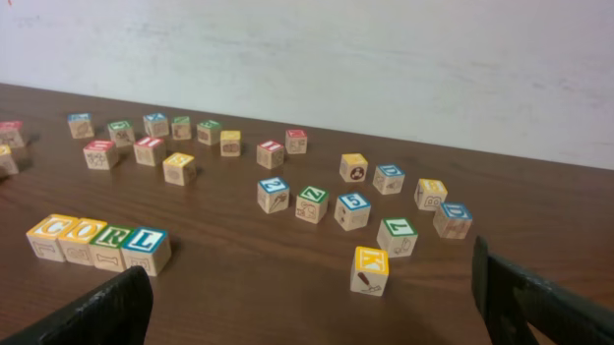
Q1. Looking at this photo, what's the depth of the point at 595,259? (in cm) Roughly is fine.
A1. 37

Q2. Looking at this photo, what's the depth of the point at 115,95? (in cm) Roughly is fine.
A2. 66

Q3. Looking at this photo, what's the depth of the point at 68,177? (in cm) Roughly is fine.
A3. 41

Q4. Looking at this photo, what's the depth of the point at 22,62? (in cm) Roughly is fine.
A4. 66

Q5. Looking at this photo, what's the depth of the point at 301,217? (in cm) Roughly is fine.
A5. 38

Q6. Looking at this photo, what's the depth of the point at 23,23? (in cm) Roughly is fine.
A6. 62

